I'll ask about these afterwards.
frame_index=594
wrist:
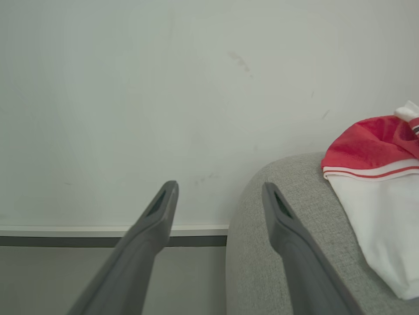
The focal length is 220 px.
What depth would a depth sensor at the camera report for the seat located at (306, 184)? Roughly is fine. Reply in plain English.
Estimated at 209 millimetres.
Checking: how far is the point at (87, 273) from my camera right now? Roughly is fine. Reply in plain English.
476 millimetres from the camera.
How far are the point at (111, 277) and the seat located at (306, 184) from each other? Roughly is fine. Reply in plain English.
Roughly 196 millimetres.
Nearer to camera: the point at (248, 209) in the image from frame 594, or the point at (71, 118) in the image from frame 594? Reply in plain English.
The point at (248, 209) in the image from frame 594 is the nearer one.
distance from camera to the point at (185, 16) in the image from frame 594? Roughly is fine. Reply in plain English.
It's roughly 319 millimetres from the lens.
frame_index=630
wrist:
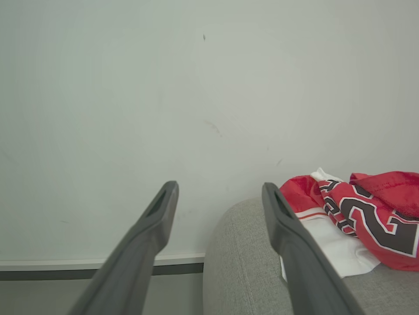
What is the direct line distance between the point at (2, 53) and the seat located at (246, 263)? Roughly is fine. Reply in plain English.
Straight line: 525 millimetres.
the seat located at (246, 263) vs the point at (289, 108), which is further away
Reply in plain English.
the point at (289, 108)
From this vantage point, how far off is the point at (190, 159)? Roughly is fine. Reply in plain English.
It's about 477 millimetres away.
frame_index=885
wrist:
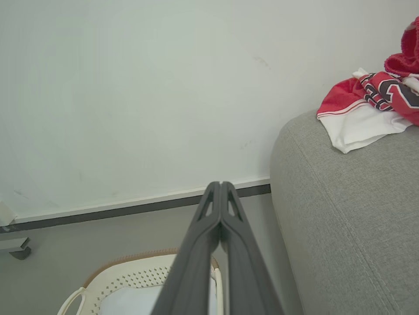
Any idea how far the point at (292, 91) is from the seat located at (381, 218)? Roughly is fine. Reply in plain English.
Roughly 433 millimetres in a straight line.
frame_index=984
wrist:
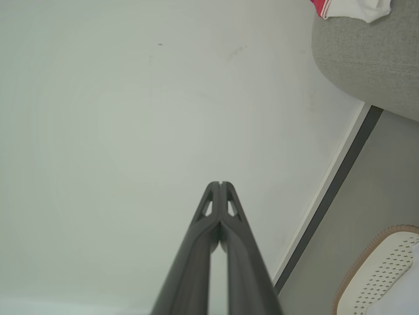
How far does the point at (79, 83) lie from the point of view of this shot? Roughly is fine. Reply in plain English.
Close to 508 millimetres.
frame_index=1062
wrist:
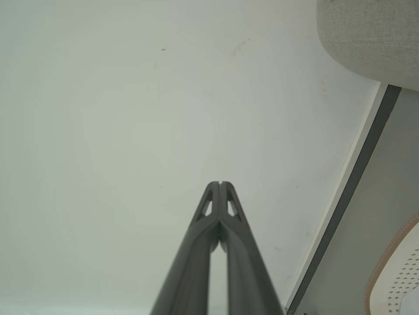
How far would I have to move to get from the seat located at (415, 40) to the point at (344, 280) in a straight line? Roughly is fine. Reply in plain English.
roughly 756 millimetres
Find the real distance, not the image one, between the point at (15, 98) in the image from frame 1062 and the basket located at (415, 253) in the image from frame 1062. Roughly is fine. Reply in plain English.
Around 917 millimetres, point to point.
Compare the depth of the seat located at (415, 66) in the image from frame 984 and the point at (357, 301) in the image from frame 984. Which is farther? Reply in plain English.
The point at (357, 301) in the image from frame 984, I'd say.
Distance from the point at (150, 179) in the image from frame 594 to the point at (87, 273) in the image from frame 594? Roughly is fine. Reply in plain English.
274 millimetres or so.
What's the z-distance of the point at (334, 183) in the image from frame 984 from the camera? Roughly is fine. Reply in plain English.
Roughly 648 millimetres from the viewpoint.
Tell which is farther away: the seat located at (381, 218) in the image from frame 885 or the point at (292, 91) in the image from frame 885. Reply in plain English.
Farther: the point at (292, 91) in the image from frame 885
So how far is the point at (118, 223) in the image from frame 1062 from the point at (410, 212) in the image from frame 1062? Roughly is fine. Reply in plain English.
Around 816 millimetres.
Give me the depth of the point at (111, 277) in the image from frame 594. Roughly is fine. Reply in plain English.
It's 58 millimetres away.
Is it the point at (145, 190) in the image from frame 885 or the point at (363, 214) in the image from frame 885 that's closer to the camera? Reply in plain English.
The nearer one is the point at (363, 214) in the image from frame 885.
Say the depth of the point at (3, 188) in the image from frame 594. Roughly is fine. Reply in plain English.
It's about 464 millimetres away.
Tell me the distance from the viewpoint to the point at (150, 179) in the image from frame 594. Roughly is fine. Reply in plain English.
That's 449 millimetres.
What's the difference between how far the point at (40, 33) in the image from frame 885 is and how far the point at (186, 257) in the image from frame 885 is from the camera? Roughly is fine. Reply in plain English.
453 millimetres behind.
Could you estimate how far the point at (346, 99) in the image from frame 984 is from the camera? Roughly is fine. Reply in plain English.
It's 543 millimetres away.
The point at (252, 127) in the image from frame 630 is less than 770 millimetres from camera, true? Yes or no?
yes
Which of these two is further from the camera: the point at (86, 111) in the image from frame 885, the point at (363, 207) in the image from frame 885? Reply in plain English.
The point at (86, 111) in the image from frame 885 is deeper.
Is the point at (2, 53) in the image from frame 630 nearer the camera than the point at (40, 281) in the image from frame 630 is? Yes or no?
yes
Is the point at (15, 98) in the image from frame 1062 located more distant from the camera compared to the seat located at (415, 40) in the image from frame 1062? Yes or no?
yes
